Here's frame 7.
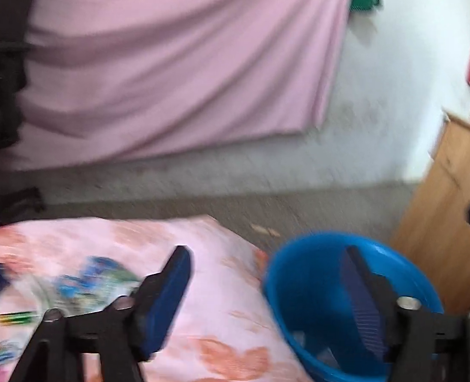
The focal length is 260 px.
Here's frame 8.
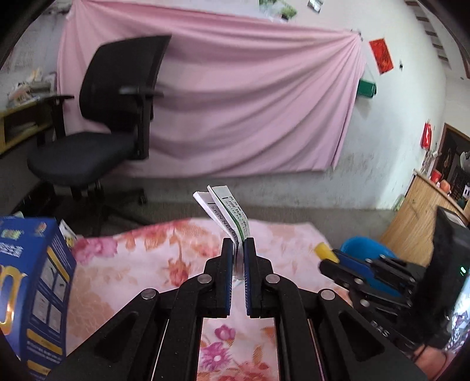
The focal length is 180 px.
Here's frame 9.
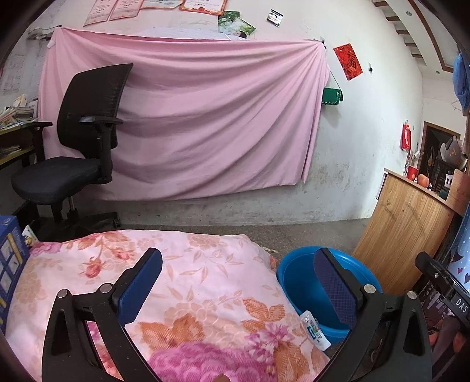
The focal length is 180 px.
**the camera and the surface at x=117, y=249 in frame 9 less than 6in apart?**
no

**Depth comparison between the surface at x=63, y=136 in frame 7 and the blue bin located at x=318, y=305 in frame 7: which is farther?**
the surface at x=63, y=136 in frame 7

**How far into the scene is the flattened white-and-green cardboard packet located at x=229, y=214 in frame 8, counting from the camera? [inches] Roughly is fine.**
5in, roughly.

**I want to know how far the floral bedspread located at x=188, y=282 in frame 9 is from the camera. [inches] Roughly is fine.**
Somewhere near 10in.

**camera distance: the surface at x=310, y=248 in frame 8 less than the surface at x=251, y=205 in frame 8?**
yes

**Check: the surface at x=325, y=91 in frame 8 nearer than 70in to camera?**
yes

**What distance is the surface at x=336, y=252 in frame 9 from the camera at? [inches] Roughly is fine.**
17in.

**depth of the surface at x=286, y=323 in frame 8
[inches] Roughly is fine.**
Looks like 2in.

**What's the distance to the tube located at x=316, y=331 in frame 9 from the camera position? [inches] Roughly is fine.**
Close to 8in.

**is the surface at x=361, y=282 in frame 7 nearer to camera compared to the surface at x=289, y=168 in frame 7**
yes

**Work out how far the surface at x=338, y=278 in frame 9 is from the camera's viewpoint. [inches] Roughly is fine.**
Around 3in.

